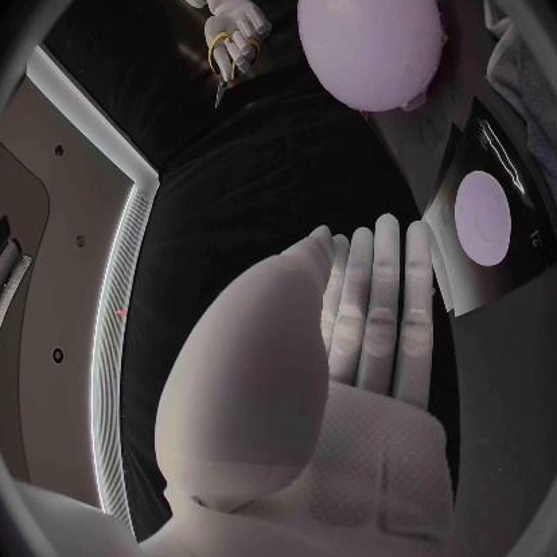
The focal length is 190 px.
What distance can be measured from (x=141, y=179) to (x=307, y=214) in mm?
1483

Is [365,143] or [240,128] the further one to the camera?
[240,128]

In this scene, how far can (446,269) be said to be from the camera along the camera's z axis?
0.196 metres

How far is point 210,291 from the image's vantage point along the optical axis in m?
0.803

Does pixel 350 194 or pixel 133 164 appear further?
pixel 133 164

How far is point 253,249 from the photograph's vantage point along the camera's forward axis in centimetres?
76.5

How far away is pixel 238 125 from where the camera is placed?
111.8 centimetres

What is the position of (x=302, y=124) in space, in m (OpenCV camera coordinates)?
(0.125, -0.688, 0.875)

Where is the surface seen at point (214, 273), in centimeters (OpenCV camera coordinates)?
(-29.9, -1.9, 82.0)

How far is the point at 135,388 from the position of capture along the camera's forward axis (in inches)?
34.16

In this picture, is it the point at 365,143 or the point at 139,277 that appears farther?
the point at 139,277

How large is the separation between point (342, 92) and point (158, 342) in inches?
44.47

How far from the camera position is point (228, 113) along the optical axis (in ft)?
3.676

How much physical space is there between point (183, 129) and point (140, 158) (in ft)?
1.498

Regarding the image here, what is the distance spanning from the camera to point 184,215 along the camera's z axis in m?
1.074

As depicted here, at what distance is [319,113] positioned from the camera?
85.1cm

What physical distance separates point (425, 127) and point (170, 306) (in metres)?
1.125
